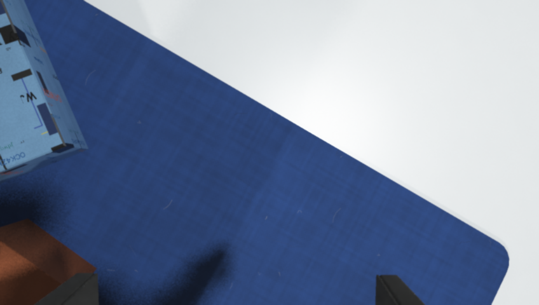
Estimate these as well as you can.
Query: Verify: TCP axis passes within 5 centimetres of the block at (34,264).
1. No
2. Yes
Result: 1. No
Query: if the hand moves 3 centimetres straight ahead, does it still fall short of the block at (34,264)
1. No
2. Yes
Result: 2. Yes
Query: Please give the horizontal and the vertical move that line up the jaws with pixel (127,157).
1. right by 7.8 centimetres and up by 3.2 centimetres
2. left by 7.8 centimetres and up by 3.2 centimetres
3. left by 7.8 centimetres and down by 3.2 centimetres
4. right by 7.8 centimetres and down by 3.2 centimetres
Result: 2. left by 7.8 centimetres and up by 3.2 centimetres
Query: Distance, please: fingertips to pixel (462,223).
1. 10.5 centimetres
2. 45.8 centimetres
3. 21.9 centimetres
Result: 3. 21.9 centimetres
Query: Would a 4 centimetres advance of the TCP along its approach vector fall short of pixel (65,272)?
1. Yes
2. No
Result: 1. Yes
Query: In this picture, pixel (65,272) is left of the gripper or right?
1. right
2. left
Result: 2. left
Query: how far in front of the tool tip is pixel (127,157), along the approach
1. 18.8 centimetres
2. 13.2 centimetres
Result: 2. 13.2 centimetres
